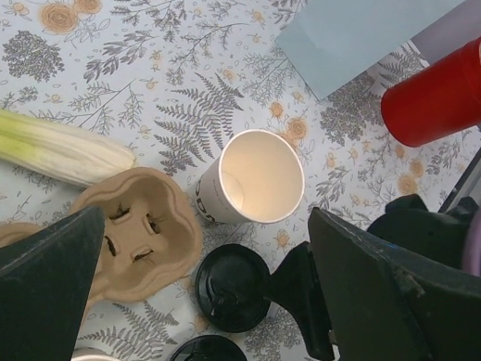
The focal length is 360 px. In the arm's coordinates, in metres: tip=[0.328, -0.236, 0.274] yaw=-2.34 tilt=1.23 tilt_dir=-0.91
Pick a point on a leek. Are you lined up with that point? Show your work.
Leek: at (13, 136)
Spot straight below the gripper: (122, 260)
Error right in the picture ≈ -0.109 m
Error up in the picture ≈ 0.108 m
Picture right, in the arm's axes = (cos(yaw), sin(yaw)) = (cos(-2.34), sin(-2.34)) = (-0.696, -0.718)
Picture up, in the arm's axes = (-sin(yaw), cos(yaw)) = (0.718, -0.696)
Move = error right * picture right + error up * picture up = -0.109 * (-0.696, -0.718) + 0.108 * (0.718, -0.696) = (0.153, 0.003) m
New position = tip + move = (0.328, -0.236) + (0.153, 0.003) = (0.481, -0.233) m
Length of the move = sqrt(0.153^2 + 0.003^2) = 0.153 m
Lined up (within 0.02 m)? 0.153 >= 0.02, so no
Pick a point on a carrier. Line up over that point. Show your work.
Carrier: at (138, 234)
Spot straight below the gripper: (122, 260)
Error right in the picture ≈ 0.014 m
Error up in the picture ≈ 0.026 m
Picture right, in the arm's axes = (cos(yaw), sin(yaw)) = (cos(-2.34), sin(-2.34)) = (-0.696, -0.718)
Picture up, in the arm's axes = (-sin(yaw), cos(yaw)) = (0.718, -0.696)
Move = error right * picture right + error up * picture up = 0.014 * (-0.696, -0.718) + 0.026 * (0.718, -0.696) = (0.009, -0.028) m
New position = tip + move = (0.328, -0.236) + (0.009, -0.028) = (0.337, -0.264) m
Length of the move = sqrt(0.009^2 + (-0.028)^2) = 0.029 m
Lined up to begin with (within 0.02 m)? 0.029 >= 0.02, so no
